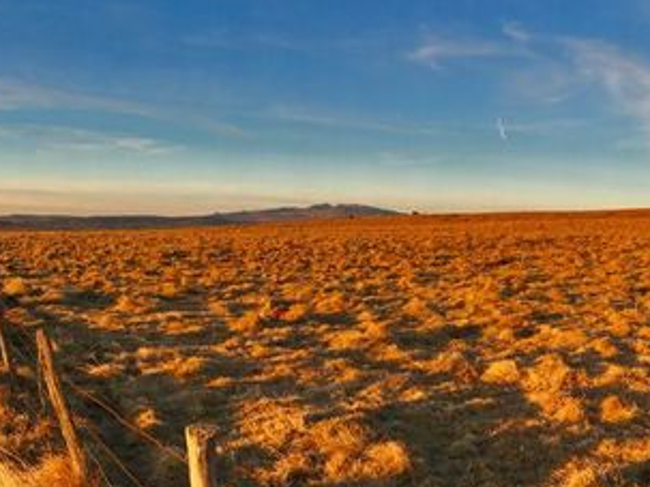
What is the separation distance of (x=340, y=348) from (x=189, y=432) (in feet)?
32.9

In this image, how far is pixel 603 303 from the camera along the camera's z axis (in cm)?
2182

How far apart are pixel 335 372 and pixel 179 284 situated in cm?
1310

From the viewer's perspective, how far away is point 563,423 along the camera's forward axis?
1033 centimetres

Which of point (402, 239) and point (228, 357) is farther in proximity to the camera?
point (402, 239)

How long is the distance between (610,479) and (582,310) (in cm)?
1242

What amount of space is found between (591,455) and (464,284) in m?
17.2

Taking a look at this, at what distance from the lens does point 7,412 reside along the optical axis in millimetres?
9688

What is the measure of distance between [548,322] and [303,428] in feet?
31.9

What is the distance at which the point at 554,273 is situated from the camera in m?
30.7

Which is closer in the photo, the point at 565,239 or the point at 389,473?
the point at 389,473

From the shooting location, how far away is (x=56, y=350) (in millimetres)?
14257

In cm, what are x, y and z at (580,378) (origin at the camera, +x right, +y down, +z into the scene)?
(315, 173, 1259)

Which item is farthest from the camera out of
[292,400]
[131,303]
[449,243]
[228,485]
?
[449,243]

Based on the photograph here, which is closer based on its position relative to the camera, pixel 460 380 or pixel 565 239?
pixel 460 380

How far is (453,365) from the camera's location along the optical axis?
13.3 meters

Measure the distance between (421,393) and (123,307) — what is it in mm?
9907

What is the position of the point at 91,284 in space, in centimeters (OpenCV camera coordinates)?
(-673, 118, 2546)

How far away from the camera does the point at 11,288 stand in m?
23.9

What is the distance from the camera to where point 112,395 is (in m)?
11.5

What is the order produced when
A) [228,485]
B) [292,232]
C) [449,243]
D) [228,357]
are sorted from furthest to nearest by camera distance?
[292,232] → [449,243] → [228,357] → [228,485]

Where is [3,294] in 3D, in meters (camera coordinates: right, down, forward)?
(-8.33, 1.35, 22.56)

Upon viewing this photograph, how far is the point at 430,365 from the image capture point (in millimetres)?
13423
